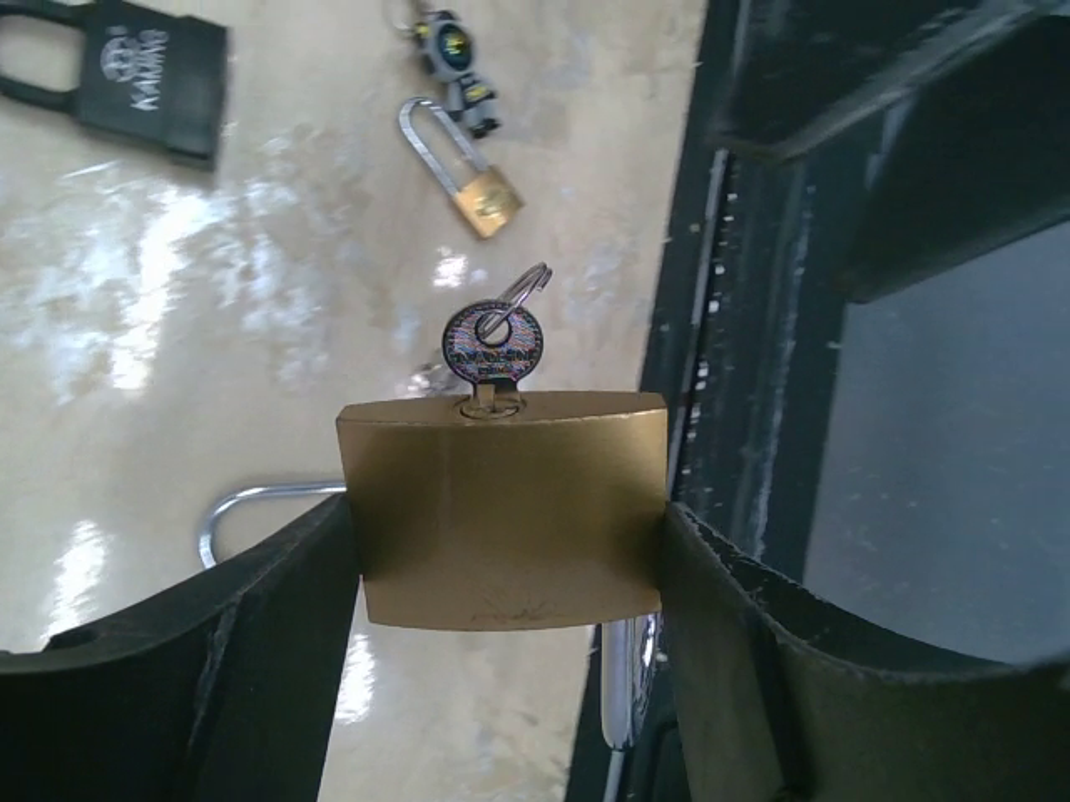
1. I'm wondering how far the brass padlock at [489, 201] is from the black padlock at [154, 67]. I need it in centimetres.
~14.9 cm
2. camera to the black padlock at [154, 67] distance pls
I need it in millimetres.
~249 mm
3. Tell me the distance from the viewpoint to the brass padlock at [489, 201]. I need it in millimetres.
~329 mm
